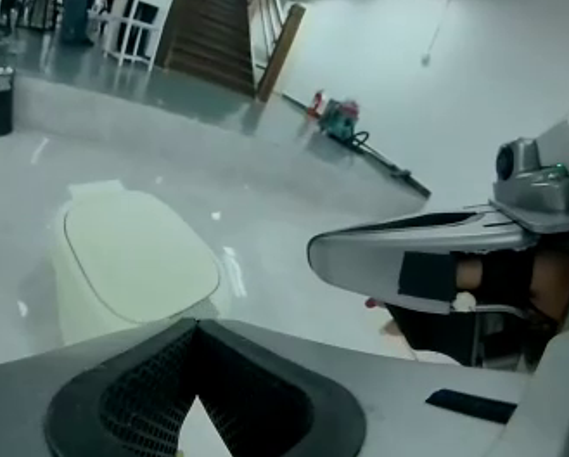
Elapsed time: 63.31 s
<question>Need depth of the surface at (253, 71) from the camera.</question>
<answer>3.18 m</answer>
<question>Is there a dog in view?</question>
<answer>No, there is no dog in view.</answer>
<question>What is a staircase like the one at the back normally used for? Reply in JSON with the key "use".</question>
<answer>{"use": "walking up or down between levels"}</answer>
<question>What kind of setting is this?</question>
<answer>It is an indoor room with a smooth, shiny floor and pale walls.</answer>
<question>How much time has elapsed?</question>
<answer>The elapsed time is 63.31 s.</answer>
